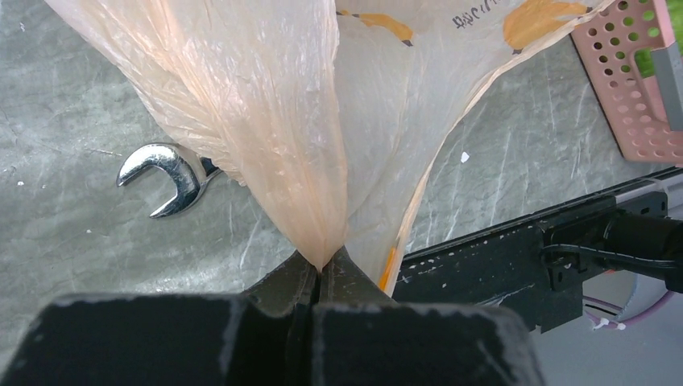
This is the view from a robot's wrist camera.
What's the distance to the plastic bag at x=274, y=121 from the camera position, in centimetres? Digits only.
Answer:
13.1
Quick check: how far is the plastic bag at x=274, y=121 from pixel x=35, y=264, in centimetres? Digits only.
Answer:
19.2
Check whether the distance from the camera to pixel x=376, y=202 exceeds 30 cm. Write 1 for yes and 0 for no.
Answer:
0
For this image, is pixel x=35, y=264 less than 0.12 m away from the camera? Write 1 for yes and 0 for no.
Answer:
0
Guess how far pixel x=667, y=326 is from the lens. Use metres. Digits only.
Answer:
0.456
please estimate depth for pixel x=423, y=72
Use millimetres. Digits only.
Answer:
205
